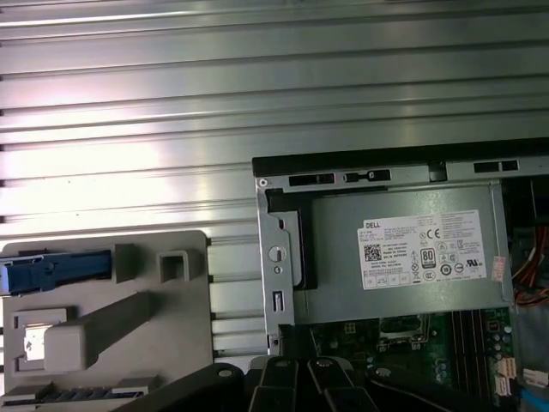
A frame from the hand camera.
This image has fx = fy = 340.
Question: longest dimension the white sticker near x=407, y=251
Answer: It comes to about 7.7 cm.

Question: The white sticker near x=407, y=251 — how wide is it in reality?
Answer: Close to 4.1 cm.

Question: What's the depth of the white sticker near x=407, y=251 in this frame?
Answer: It's roughly 20.8 cm from the lens.

